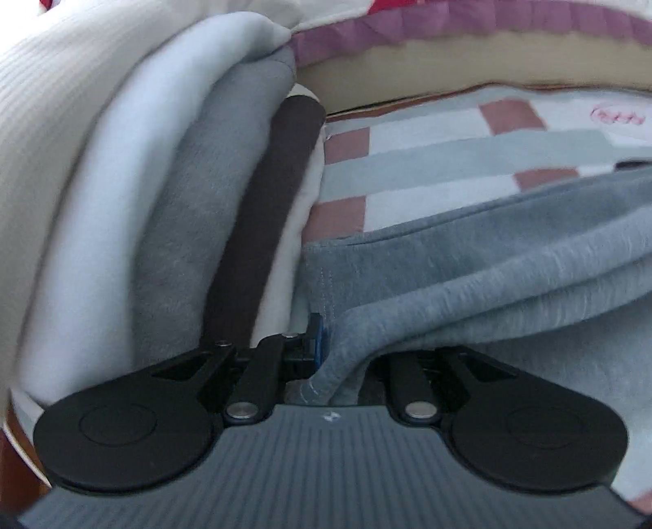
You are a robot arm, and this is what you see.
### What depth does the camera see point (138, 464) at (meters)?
0.038 meters

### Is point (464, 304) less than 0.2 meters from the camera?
yep

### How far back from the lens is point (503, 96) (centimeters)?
29.4 centimeters

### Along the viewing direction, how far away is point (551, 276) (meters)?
0.076 meters

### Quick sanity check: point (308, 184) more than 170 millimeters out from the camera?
yep

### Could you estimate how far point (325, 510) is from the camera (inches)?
1.4 inches

